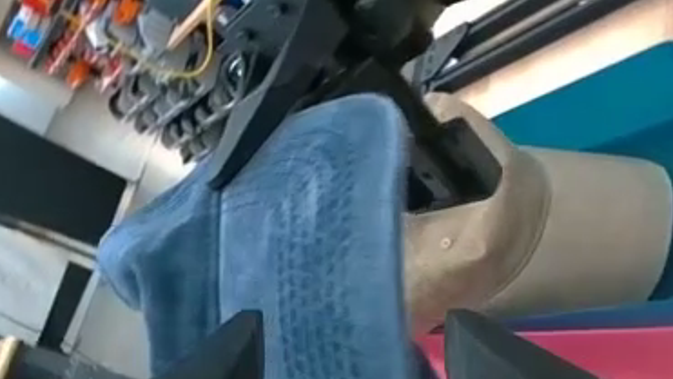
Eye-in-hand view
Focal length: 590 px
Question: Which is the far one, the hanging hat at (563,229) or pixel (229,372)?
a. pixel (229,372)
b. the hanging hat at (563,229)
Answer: b

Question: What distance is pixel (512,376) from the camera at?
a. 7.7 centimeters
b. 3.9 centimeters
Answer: a

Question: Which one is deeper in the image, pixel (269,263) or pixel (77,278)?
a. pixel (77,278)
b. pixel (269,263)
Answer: a

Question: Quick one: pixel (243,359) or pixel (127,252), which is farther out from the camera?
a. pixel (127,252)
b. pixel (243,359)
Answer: a

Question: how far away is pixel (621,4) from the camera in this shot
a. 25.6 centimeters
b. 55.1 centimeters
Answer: b

